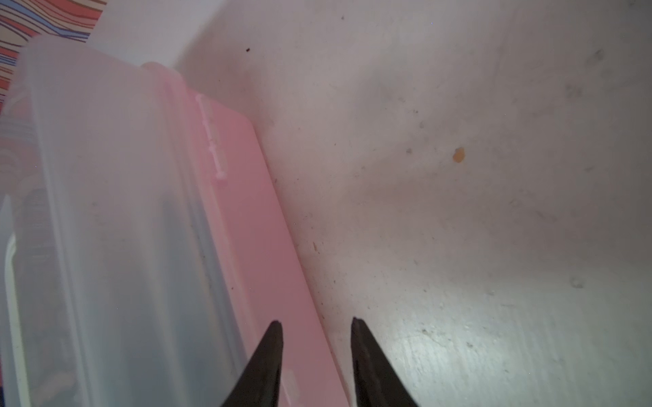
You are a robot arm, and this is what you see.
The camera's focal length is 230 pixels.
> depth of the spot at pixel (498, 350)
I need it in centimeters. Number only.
12.2
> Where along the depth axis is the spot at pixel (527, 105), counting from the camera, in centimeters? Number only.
11.4
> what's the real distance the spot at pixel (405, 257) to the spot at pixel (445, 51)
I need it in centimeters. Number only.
11.6
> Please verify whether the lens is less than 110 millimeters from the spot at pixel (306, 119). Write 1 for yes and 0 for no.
0
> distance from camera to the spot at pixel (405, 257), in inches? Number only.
5.7
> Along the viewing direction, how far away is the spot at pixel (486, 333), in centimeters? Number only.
12.4
